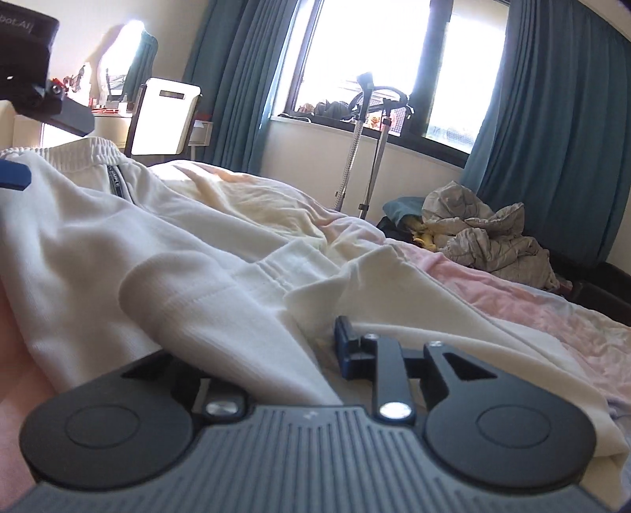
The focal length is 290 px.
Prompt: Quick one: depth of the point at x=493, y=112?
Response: 4.2 feet.

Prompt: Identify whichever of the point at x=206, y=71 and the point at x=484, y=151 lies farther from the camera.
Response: The point at x=206, y=71.

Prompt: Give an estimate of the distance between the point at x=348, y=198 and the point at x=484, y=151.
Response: 2.8 feet.

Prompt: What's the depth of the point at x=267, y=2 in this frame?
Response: 4.8 feet.

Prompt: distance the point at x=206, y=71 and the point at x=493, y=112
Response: 6.0 feet.

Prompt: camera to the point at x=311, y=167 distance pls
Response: 5.7 feet.

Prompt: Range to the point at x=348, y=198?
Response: 5.5 feet.

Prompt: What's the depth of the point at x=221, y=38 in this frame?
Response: 5.2 feet.

